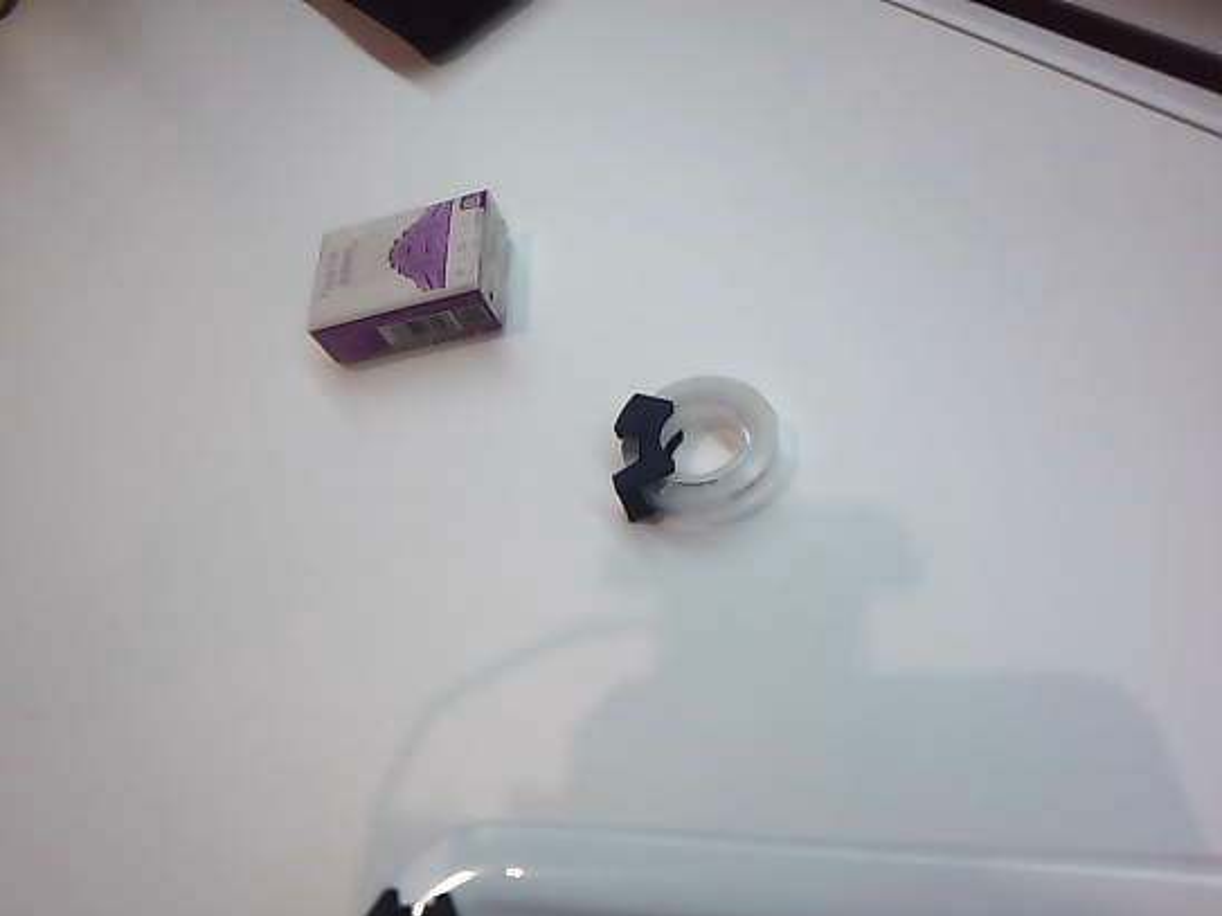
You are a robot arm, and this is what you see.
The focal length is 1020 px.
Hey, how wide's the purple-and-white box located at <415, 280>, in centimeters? 5.5 cm
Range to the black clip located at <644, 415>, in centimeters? 33.0 cm
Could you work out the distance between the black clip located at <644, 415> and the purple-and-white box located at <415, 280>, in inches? 4.6 in
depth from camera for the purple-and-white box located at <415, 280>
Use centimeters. 39.1 cm
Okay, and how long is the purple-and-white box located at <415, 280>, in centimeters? 8.0 cm
